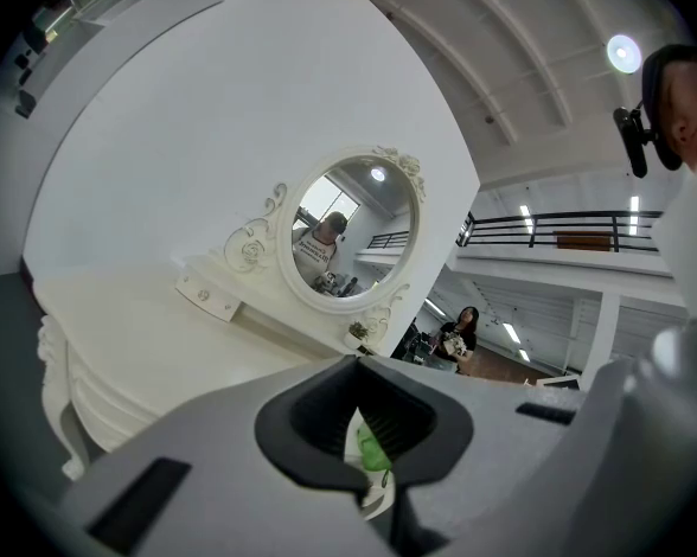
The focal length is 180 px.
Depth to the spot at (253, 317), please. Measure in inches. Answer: 20.9
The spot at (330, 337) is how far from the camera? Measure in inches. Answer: 24.0
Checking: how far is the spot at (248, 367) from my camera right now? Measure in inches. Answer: 12.7
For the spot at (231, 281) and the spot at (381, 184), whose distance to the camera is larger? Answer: spot at (381, 184)
